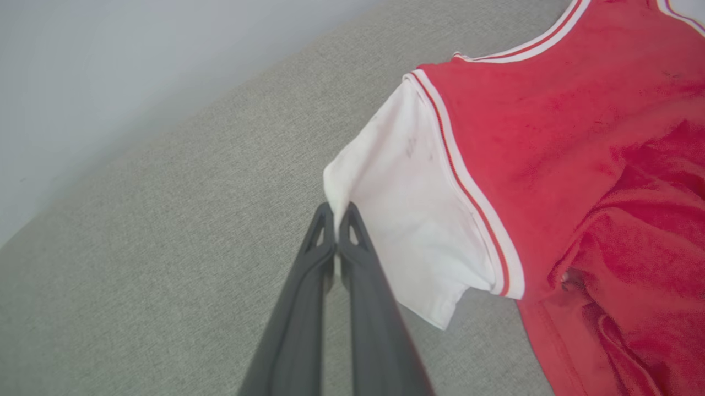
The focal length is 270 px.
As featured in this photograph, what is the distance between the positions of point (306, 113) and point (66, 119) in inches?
13.48

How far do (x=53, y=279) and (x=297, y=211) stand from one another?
0.773ft

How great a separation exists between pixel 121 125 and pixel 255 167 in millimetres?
302

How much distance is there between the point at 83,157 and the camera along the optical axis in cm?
38.7

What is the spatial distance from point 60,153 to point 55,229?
0.187 m

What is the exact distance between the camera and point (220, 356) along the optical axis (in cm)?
18.4

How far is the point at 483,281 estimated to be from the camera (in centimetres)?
16.7

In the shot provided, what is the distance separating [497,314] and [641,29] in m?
0.297

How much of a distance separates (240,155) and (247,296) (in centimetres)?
12.1

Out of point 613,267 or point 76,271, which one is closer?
point 613,267

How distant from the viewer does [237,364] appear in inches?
7.11

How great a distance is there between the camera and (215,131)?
26.2cm

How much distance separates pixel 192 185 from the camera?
238 millimetres

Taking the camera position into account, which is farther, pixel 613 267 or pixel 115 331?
pixel 115 331

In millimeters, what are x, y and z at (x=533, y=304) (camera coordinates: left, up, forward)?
(-119, -74, 172)

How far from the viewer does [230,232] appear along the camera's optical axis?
0.215m

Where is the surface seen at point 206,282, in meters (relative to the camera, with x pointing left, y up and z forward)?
(0.110, -0.071, 0.203)

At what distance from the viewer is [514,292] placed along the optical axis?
160mm

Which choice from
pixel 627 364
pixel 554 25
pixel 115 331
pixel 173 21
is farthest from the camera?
pixel 173 21

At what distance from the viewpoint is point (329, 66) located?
0.883ft

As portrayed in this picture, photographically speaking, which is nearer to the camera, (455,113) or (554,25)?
(455,113)

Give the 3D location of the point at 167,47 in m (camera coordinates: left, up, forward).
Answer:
(0.235, 0.183, 0.337)

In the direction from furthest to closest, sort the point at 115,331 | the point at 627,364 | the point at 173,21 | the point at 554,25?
the point at 173,21
the point at 554,25
the point at 115,331
the point at 627,364
